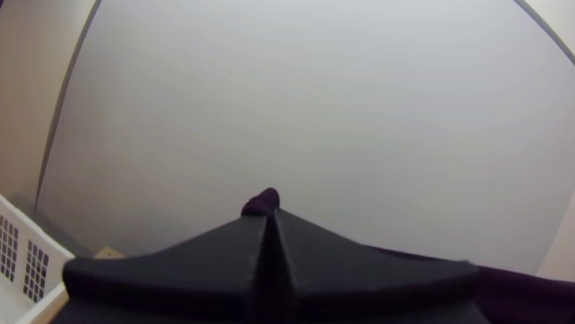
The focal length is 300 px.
Query: Range to pixel [98, 179]? Use centimeters. Number only.
Result: 79.9
Query: Is the gap between the camera and pixel [318, 65] smaller than 100 cm? (yes/no)
Result: Yes
Query: What's the range from the camera to pixel [212, 27]? Use centimeters. Number only.
Result: 73.0
Query: Could you estimate how far pixel [289, 80] is from the camera? Use centimeters. Number only.
Result: 75.0
Query: What's the distance from my viewpoint to pixel [222, 146]? Use centimeters. Number only.
Result: 77.9
Query: Along the viewing direction, how far away is pixel [87, 17]? Use centimeters. Number only.
Result: 72.5
Query: Estimate depth: pixel [321, 37]. Use centimeters. Number only.
Result: 73.0
Query: How much distance lies between pixel [87, 17] and pixel [212, 27], point to point? Use centimeters. Number only.
Result: 44.5
